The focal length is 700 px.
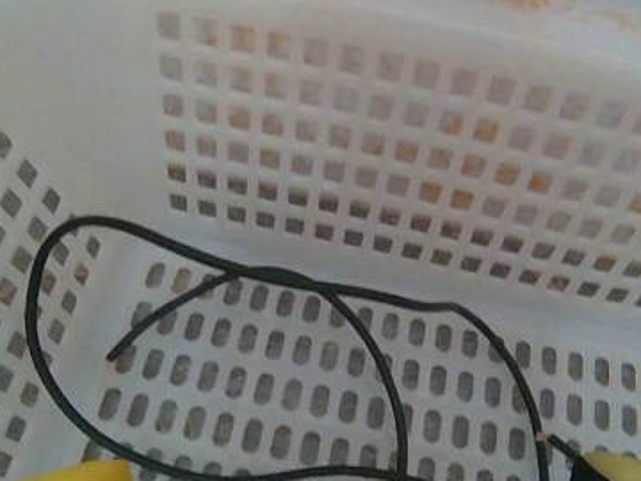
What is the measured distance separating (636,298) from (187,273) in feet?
0.517

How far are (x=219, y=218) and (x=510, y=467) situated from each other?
0.420 ft

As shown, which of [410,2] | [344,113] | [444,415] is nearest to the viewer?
[410,2]

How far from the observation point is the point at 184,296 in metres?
0.230

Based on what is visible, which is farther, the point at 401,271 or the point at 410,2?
the point at 401,271

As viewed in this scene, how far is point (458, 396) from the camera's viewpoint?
0.768ft

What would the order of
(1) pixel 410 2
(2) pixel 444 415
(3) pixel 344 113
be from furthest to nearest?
(2) pixel 444 415 > (3) pixel 344 113 > (1) pixel 410 2

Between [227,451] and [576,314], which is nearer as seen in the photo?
[227,451]

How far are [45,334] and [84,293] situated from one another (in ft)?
0.066

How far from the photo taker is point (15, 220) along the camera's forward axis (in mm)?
198

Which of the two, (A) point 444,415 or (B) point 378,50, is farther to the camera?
(A) point 444,415

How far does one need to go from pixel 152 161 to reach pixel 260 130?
41mm

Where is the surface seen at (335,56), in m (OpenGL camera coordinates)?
(0.004, 0.051, -0.194)

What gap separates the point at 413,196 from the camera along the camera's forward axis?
22.8cm

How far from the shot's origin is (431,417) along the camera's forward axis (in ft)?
0.756

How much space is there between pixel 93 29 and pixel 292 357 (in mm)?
120

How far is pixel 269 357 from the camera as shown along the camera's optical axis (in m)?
0.239

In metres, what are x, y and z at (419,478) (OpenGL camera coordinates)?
(0.031, -0.074, -0.218)

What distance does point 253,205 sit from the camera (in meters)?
0.242

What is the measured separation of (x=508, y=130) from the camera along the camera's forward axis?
201 millimetres

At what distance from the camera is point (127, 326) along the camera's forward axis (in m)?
0.238

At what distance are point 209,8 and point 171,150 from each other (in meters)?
0.056

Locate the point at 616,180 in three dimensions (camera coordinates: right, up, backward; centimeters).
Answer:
(8.9, 1.8, -20.7)
